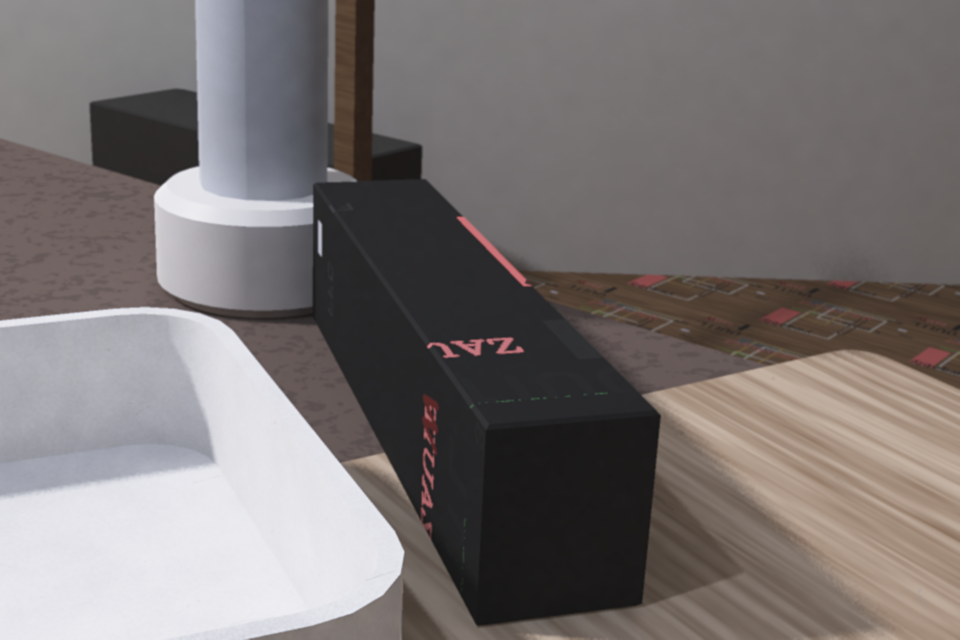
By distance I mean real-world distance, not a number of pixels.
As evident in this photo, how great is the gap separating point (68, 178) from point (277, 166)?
0.18 m

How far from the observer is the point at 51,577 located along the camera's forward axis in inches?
11.12

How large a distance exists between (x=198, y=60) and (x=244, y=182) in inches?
1.60

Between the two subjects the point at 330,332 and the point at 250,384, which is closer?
the point at 250,384

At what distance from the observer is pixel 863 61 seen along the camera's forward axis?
112.34 inches

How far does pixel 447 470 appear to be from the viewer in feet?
0.95

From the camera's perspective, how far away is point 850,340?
267.5 centimetres

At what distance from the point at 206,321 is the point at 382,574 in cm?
12.1

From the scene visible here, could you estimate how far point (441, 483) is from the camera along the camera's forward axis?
29.6 cm

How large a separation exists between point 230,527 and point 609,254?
8.862ft

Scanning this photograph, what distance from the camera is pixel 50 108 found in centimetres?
282.9

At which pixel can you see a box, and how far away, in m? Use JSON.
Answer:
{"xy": [485, 405], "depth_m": 0.271}

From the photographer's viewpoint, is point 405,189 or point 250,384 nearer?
point 250,384

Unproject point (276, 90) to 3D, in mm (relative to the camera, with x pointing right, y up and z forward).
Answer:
(-62, 70, 423)

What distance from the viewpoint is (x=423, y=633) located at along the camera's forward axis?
0.902ft

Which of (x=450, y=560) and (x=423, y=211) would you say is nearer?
(x=450, y=560)

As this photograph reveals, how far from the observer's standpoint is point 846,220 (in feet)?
9.75

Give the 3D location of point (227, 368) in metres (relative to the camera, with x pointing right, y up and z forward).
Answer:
(-0.057, -0.011, 0.314)
